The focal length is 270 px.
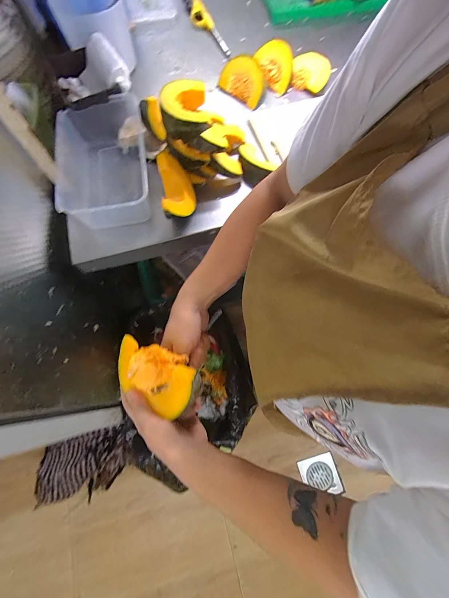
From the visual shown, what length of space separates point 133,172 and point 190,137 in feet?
0.553

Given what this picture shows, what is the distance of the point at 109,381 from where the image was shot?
672 mm

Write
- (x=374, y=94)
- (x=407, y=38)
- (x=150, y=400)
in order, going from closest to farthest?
(x=407, y=38) < (x=374, y=94) < (x=150, y=400)

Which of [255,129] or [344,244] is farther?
[255,129]

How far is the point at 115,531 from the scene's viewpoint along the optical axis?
40.66 inches

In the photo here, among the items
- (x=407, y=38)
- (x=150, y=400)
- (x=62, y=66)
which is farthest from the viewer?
(x=62, y=66)

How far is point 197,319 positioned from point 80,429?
35.4 cm

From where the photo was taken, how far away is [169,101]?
48.3 cm

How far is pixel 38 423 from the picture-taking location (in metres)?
0.403

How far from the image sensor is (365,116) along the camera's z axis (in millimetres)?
196

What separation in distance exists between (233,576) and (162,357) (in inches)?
46.33

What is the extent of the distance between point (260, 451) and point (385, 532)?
1.027 metres

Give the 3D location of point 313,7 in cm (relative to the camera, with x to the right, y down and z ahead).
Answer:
(26.2, -86.2, 78.9)

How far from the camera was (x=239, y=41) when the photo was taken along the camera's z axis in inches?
30.35

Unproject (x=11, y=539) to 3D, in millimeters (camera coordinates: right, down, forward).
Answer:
(-862, 977, 1084)

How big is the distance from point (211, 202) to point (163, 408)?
413mm

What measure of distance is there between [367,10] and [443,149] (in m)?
1.026

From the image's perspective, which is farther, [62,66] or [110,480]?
[110,480]

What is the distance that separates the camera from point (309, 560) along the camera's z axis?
0.798 ft

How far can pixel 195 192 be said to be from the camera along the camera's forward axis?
552 mm

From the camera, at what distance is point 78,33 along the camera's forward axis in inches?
28.44

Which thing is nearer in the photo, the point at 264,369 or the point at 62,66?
the point at 264,369

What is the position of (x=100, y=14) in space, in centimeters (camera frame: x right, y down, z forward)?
(-32.4, -74.2, 69.6)
